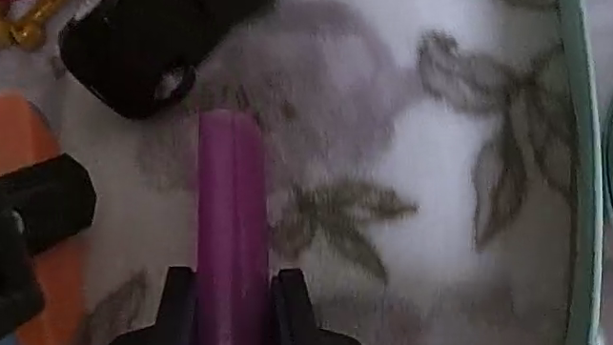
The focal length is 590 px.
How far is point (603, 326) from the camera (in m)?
0.098
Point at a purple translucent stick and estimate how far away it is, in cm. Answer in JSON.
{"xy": [229, 222], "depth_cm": 12.0}
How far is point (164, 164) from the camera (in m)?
0.149
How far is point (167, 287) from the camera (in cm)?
11.1
